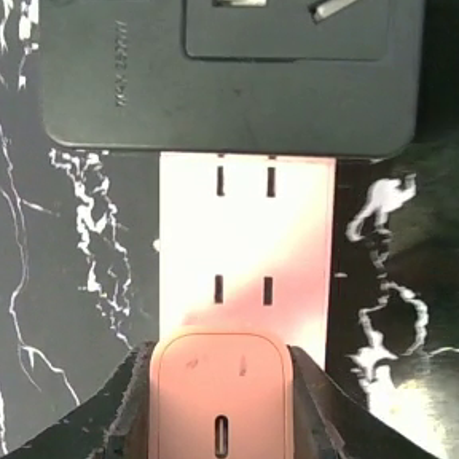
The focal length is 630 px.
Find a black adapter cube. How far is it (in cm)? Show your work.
Pixel: (252, 26)
Edge pixels: (40, 24), (421, 24)
Apparent span = 421 - 40 = 381 px
True span ≈ 6.8 cm
Distance from the camera = focal length * true span / apparent span = 630 * 6.8 / 381 = 11.2 cm
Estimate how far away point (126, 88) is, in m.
0.115
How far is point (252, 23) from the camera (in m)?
0.111
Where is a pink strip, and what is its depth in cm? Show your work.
Pixel: (249, 238)
Edge pixels: (160, 254), (328, 262)
Apparent span = sqrt((328 - 160)^2 + (262 - 254)^2) = 168 px
True span ≈ 4.3 cm
Distance from the camera = focal length * true span / apparent span = 630 * 4.3 / 168 = 16.1 cm
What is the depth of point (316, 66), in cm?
11.1
